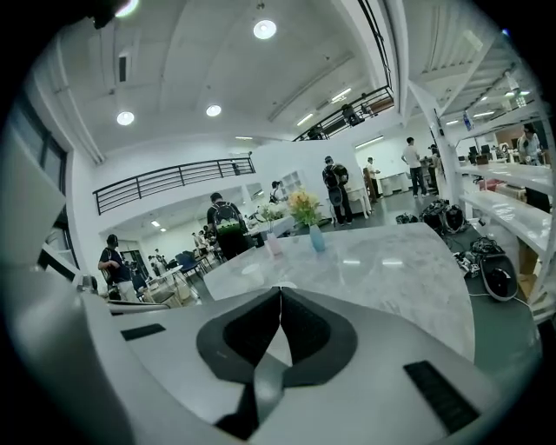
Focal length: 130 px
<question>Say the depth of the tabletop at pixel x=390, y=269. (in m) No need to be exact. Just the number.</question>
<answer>0.3</answer>
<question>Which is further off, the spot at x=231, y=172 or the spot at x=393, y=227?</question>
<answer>spot at x=231, y=172</answer>
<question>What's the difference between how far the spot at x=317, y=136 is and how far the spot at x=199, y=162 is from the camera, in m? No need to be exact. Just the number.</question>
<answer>0.7</answer>
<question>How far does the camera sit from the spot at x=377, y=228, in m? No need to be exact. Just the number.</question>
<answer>0.6</answer>
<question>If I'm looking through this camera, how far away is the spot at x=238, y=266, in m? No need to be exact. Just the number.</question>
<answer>0.8</answer>
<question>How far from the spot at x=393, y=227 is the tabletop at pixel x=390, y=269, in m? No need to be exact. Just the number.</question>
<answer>0.3</answer>
